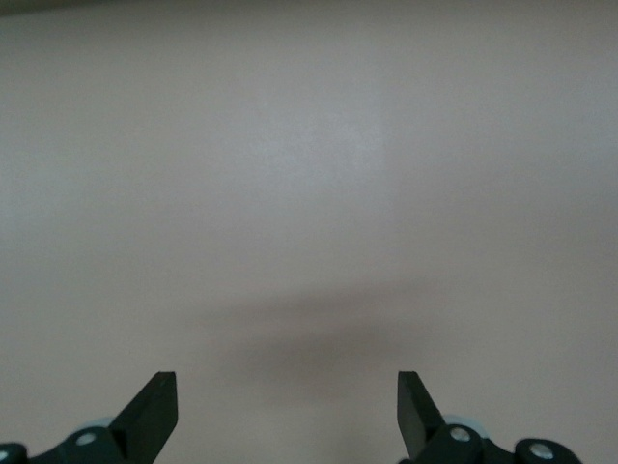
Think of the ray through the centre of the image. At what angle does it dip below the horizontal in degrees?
86
